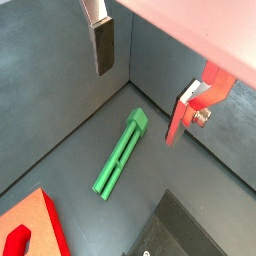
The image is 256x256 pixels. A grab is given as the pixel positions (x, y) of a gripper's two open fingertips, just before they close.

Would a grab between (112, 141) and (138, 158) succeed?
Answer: Yes

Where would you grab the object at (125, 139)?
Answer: [[113, 147], [132, 162]]

